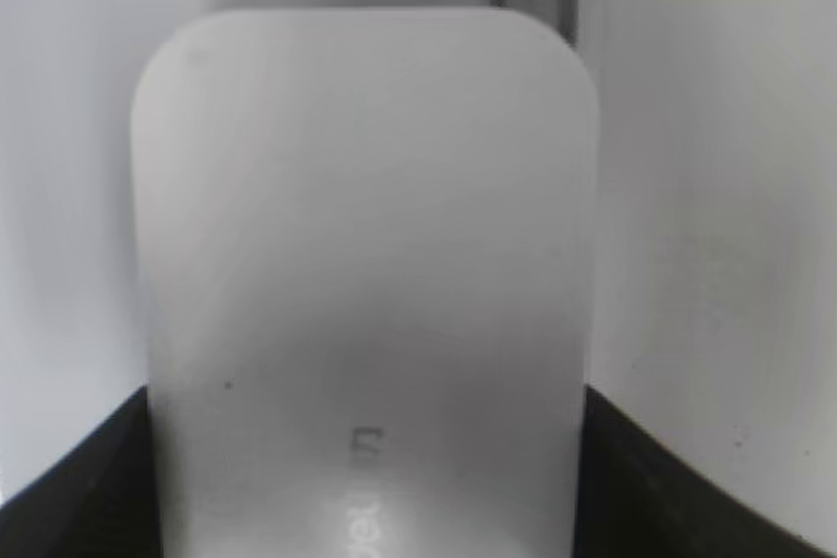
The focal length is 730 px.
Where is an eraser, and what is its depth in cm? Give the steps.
Pixel: (360, 216)
Endpoints: (150, 336), (585, 336)
Span in pixels = 585 - 150 = 435 px
Actual span ~ 6.0 cm
Depth = focal length * actual span / span in pixels = 730 * 6.0 / 435 = 10.1 cm
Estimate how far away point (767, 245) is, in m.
0.149
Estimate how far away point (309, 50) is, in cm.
9.5
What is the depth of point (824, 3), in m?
0.137
